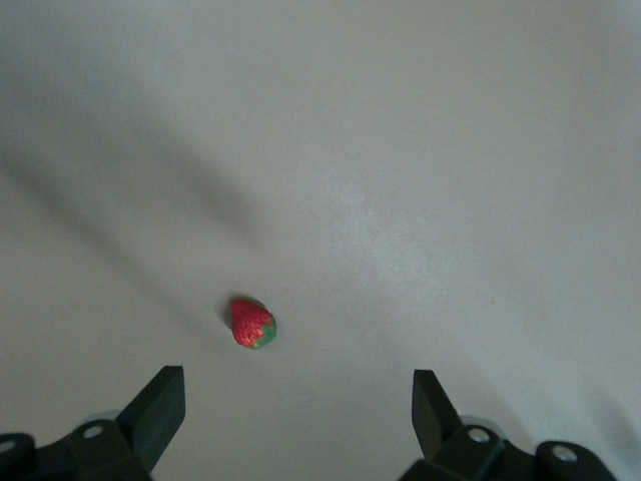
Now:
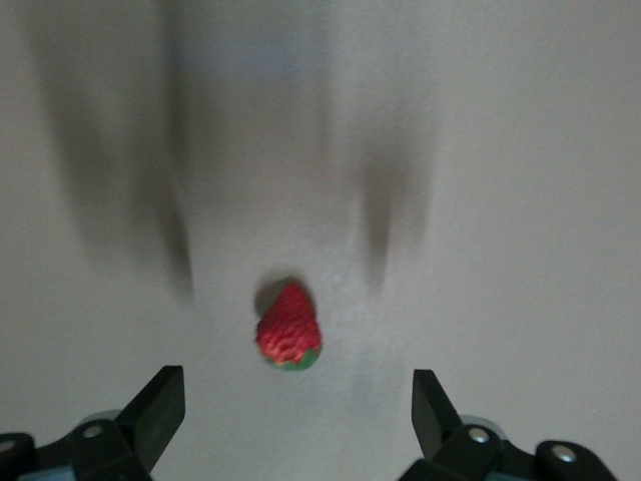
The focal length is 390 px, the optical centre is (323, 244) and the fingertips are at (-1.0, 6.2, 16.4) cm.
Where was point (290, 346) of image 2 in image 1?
[253, 330]
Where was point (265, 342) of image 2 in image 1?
[239, 337]
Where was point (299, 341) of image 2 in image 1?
[256, 324]
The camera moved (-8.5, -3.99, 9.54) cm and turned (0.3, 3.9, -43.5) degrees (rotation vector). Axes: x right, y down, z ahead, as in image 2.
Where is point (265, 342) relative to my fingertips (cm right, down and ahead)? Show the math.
Match in image 1: (239, 337)
Lens distortion: small
Without the rotation = (239, 337) rotated by (-0.3, -3.9, 43.5) degrees = (170, 246)
Parallax in y = 246 - 342 = -96 px
Pixels from centre = 246 - 244 = 2 px
Depth = (focal length × move down - pixels from centre × move ahead) / parallax = (390 × (-3.99) - 2 × 9.54) / (-96) = (-1556.1 - 19.08) / (-96) = -1575.18 / (-96) = 16.4 cm
Right of the camera = (x - centre x) × depth / focal length = (265 - 323) × 16.4 / 390 = -2.4 cm
Down from the camera = (y - centre y) × depth / focal length = (342 - 244) × 16.4 / 390 = 4.1 cm
From the fingertips = (right, down, depth) - fingertips = (-2.4, 4.1, 16.4) - (-1.0, 6.2, 16.4) = (-1.4, -2.1, 0.0) cm
Between the fingers? no
